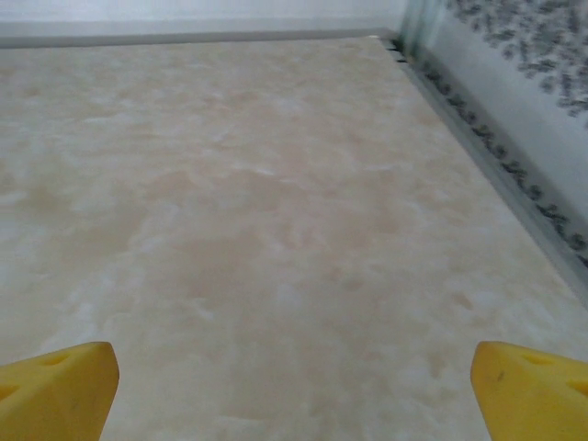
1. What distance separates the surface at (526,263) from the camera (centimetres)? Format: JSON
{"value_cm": 25.1}
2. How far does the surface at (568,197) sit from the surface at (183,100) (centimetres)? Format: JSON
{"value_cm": 35.5}
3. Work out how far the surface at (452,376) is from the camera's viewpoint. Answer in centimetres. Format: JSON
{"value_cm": 19.7}
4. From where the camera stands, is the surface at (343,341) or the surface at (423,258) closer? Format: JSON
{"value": "surface at (343,341)"}
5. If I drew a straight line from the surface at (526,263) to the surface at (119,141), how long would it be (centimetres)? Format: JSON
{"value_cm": 32.1}
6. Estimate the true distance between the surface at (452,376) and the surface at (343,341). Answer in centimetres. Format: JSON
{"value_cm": 6.2}
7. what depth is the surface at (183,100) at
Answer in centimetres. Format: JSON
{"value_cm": 33.3}
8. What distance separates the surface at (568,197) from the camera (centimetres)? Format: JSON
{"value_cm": 31.3}
